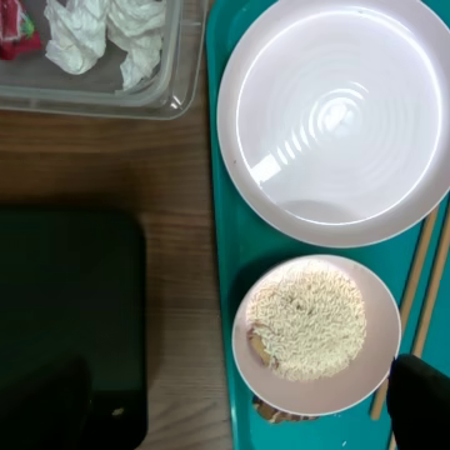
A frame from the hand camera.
### Which side of the rice is the red wrapper on, right or left? Answer in JSON.
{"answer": "left"}

### If a reach ended at the red wrapper instead of the rice, which way must the arm go to fix it, right or left? Answer in JSON.
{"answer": "right"}

### Using top-left origin pixel coordinates, which of the rice or the red wrapper has the minimum vertical coordinate? Answer in JSON.
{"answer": "the red wrapper"}

